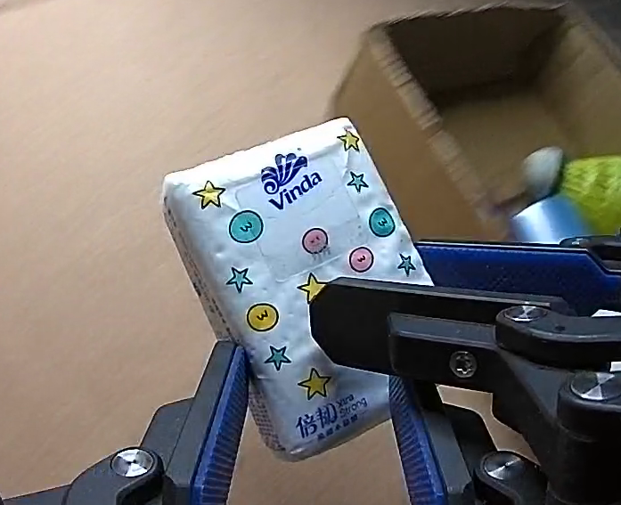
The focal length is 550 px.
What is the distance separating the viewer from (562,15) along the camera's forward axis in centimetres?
31.4

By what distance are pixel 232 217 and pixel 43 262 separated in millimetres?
138

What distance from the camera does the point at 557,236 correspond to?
0.866 ft

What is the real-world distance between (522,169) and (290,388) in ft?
0.81

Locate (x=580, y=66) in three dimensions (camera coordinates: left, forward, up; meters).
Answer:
(-0.180, 0.320, 0.122)

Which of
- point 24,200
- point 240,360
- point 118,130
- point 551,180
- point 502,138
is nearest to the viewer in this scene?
point 240,360

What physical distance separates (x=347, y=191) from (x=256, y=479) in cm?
13.3

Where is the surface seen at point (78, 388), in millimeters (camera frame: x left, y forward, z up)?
(89, 196, -54)

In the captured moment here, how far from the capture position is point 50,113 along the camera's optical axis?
0.794 ft

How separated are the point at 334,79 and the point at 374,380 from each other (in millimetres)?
226

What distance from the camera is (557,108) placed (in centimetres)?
34.6

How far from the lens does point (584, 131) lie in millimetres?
335

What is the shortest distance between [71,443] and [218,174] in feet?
0.44

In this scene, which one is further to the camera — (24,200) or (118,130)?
(118,130)

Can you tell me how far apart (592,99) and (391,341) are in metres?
0.31

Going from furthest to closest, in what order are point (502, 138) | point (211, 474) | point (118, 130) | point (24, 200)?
point (502, 138)
point (118, 130)
point (24, 200)
point (211, 474)

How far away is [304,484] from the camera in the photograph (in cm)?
20.6

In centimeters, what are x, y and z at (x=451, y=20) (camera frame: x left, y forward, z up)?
(-7.7, 27.4, 12.6)

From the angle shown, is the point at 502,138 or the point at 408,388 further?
the point at 502,138

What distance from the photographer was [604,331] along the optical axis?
70 millimetres

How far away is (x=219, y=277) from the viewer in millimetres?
113

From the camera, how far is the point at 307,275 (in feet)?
0.38
